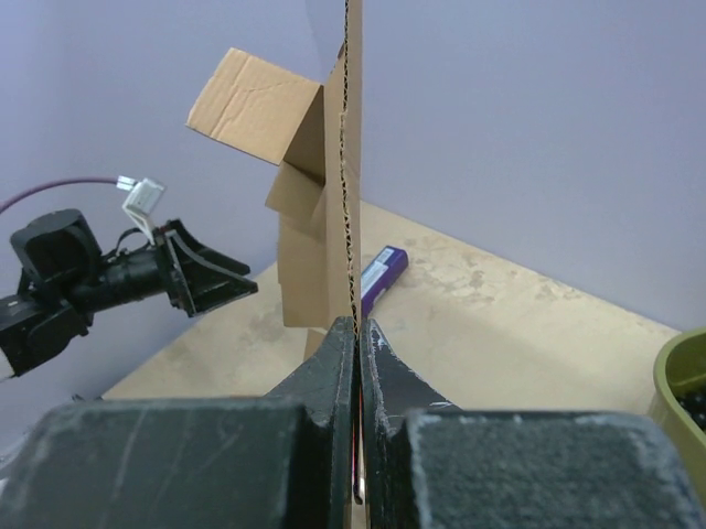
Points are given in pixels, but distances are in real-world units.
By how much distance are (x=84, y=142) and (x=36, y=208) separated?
0.401ft

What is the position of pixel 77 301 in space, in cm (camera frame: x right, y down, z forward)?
(-31.4, 3.3, 47.5)

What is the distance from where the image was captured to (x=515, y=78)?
2.063 ft

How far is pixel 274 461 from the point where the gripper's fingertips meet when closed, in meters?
0.118

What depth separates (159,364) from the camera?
0.834m

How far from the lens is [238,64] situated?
0.802 feet

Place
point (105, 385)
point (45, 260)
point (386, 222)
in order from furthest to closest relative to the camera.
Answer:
point (386, 222) → point (105, 385) → point (45, 260)

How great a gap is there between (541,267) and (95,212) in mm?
783

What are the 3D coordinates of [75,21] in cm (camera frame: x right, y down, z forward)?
(-40.0, -34.9, 59.9)

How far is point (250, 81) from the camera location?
0.244 metres

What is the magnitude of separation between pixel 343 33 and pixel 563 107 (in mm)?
437

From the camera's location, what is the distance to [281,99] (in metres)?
0.244

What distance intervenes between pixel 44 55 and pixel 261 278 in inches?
20.73

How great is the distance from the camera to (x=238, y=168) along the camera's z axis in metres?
0.862

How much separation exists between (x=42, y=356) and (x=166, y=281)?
0.468 ft

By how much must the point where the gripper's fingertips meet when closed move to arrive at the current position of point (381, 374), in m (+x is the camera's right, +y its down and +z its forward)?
(0.005, 0.004, -0.057)

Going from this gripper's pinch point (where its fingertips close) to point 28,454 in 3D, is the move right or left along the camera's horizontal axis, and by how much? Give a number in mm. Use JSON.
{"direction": "left", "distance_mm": 23}

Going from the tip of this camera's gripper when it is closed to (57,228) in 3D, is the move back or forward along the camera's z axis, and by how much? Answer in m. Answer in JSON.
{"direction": "forward", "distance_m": 0.290}

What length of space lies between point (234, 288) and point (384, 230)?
523 millimetres

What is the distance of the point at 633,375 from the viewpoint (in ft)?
2.083

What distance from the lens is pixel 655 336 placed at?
0.672 metres

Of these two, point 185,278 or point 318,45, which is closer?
point 185,278

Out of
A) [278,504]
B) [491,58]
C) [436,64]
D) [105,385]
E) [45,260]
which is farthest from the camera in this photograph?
[105,385]

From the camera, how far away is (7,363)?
424 millimetres

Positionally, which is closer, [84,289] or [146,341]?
[84,289]

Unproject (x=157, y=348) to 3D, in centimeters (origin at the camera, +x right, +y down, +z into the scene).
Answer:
(-42.1, 16.0, 88.9)

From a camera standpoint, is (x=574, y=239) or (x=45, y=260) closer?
(x=45, y=260)
